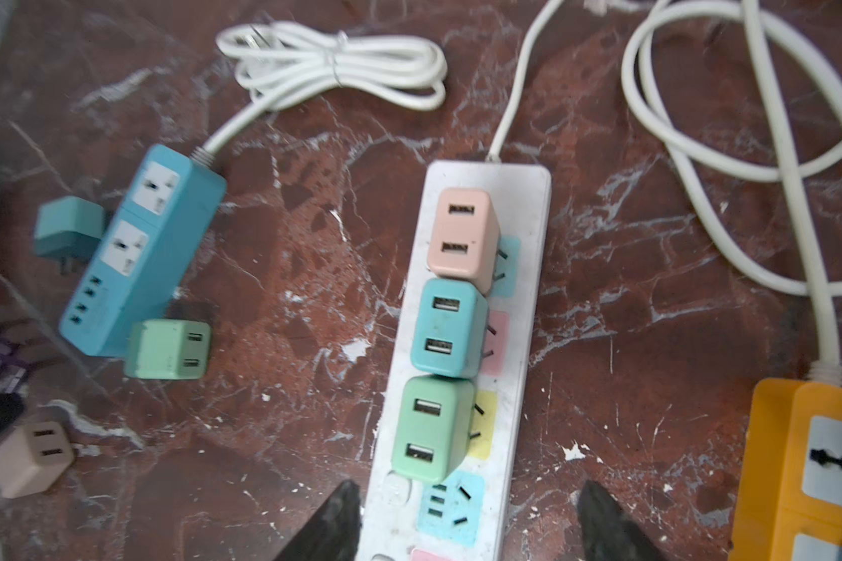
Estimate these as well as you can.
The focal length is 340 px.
Operator: If a robot correctly reported which side of the white power strip near (533,218) the orange power strip near (778,469) is on, what did it report, left or right?
Robot: Right
Operator: If paint floods the photo upward from the bottom, does the orange power strip near (778,469) stay clear of it longer than the white power strip near (533,218)?
Robot: No
Operator: If the white power strip near (533,218) shifted slightly left in the frame, would the horizontal distance between the white power strip near (533,218) and the orange power strip near (778,469) shrink?
Robot: No
Operator: Going from the bottom of the image toward the top, which do you get to later: the white power strip near (533,218) or the orange power strip near (778,469)?
Robot: The white power strip
